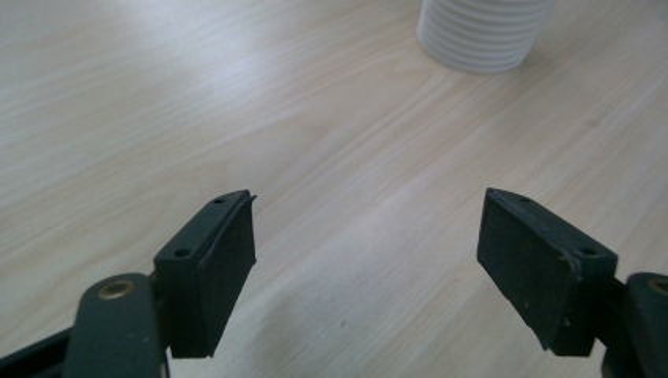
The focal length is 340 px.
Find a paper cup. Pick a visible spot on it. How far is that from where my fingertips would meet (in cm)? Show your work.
Where the fingertips would meet: pixel (363, 211), depth ≈ 11.4 cm
Paper cup: pixel (476, 33), depth ≈ 19.3 cm
Ahead = object depth - fingertip depth = 19.3 - 11.4 = 7.9 cm
Right of the fingertips ≈ 7.1 cm
Down from the fingertips ≈ -9.6 cm
Straight-line distance = √(ahead² + right² + down²) = √(7.9² + 7.1² + (-9.6)²) = 14.3 cm
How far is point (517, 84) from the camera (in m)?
0.20
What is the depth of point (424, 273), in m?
0.14
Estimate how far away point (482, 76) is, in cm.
20.8
